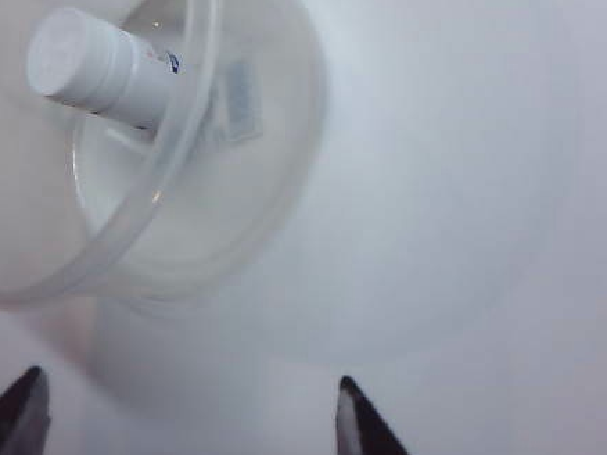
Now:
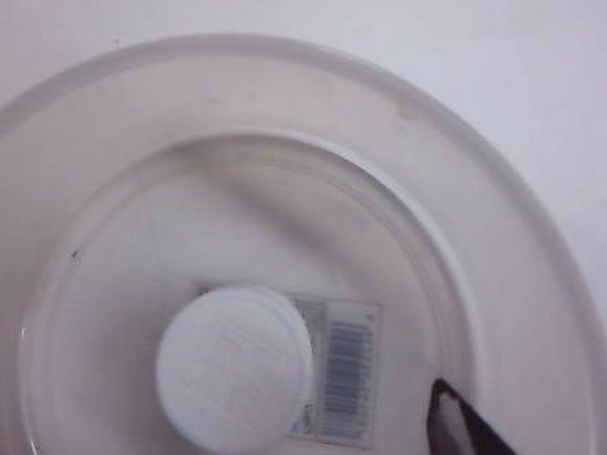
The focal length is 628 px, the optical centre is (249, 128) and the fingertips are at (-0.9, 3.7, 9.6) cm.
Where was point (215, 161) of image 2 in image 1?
[152, 11]
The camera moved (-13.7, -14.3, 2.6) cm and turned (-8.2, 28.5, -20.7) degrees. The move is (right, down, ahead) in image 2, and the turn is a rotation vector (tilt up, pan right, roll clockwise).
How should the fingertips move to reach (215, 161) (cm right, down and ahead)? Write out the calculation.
In image 1: (152, 11)
Lens distortion: small
Corrected for the turn = (152, 11) rotated by (8.2, -28.5, 20.7) degrees = (-148, -224)
Shift in y = -224 - 161 = -385 px
Pixels from centre = -224 - 128 = -352 px
Depth = (focal length * move down - pixels from centre * move ahead) / shift = (628 * (-14.3) - (-352) * 2.6) / (-385) = (-8980.4 - (-915.2)) / (-385) = -8065.2 / (-385) = 20.9 cm
Right of the camera = (x - centre x) * depth / focal length = (215 - 249) * 20.9 / 628 = -1.1 cm
Down from the camera = (y - centre y) * depth / focal length = (161 - 128) * 20.9 / 628 = 1.1 cm
From the fingertips = (right, down, depth) - fingertips = (-1.1, 1.1, 20.9) - (-0.9, 3.7, 9.6) = (-0.2, -2.6, 11.3) cm
Is that point where the fingertips would close? no
